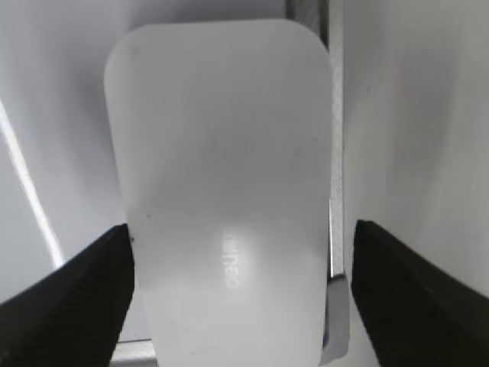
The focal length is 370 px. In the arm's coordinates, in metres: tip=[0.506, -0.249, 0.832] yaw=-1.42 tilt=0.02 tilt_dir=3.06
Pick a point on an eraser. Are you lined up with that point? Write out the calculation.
Eraser: pixel (222, 144)
Going straight down, the gripper lands at: (242, 248)
Offset right in the picture ≈ -0.006 m
Offset up in the picture ≈ 0.036 m
Picture right, in the arm's axes = (cos(yaw), sin(yaw)) = (cos(-1.42), sin(-1.42)) = (0.150, -0.989)
Picture up, in the arm's axes = (-sin(yaw), cos(yaw)) = (0.989, 0.150)
Move = offset right · picture right + offset up · picture up = -0.006 · (0.150, -0.989) + 0.036 · (0.989, 0.150) = (0.035, 0.011) m
Target = tip + move = (0.506, -0.249) + (0.035, 0.011) = (0.541, -0.238) m
Length of the move = √(0.035² + 0.011²) = 0.037 m
Lined up (within 0.02 m)? 0.037 ≥ 0.02, so no
